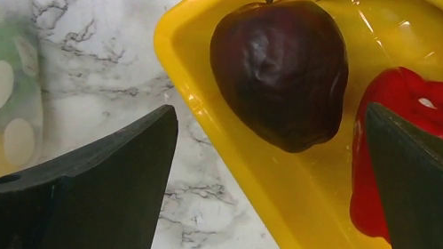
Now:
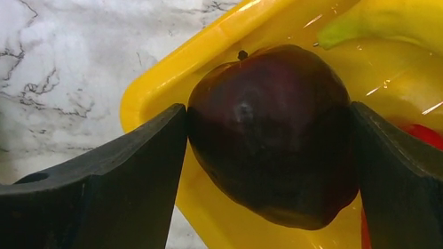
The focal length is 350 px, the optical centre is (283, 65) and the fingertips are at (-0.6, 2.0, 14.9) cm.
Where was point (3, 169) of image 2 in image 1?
[44, 108]
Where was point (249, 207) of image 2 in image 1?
[254, 130]
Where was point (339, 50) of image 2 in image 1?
[338, 4]
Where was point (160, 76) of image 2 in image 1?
[188, 9]
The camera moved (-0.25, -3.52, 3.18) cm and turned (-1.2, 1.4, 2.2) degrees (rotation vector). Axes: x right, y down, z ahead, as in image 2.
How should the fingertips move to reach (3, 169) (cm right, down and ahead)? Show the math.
Match in image 1: (44, 108)
Lens distortion: small
Without the rotation = (44, 108) rotated by (1.2, -1.4, -2.2) degrees = (34, 111)
Shift in y = 111 - 169 = -58 px
Pixels from centre = 111 - 65 = 46 px
Depth = (focal length * move down - pixels from centre * move ahead) / shift = (350 * (-3.52) - 46 * 3.18) / (-58) = (-1232 - 146.28) / (-58) = -1378.28 / (-58) = 23.8 cm
Right of the camera: about -19.3 cm
Down from the camera: about 7.1 cm
Offset = (right, down, depth) - fingertips = (-19.3, 7.1, 23.8) - (-0.6, 2.0, 14.9) = (-18.7, 5.1, 8.9) cm
Between the fingers? no
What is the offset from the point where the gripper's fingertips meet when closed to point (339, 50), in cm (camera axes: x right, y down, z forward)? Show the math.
Match in image 1: (338, 4)
Lens distortion: small
Without the rotation = (338, 4) rotated by (1.2, -1.4, -2.2) degrees = (327, -5)
Shift in y = -5 - 50 = -55 px
Pixels from centre = -5 - 65 = -70 px
Depth = (focal length * move down - pixels from centre * move ahead) / shift = (350 * (-3.52) - (-70) * 3.18) / (-55) = (-1232 - (-222.6)) / (-55) = -1009.4 / (-55) = 18.4 cm
Right of the camera = (x - centre x) * depth / focal length = (339 - 283) * 18.4 / 350 = 2.9 cm
Down from the camera = (y - centre y) * depth / focal length = (50 - 65) * 18.4 / 350 = -0.8 cm
Offset = (right, down, depth) - fingertips = (2.9, -0.8, 18.4) - (-0.6, 2.0, 14.9) = (3.5, -2.8, 3.5) cm
Between the fingers? no
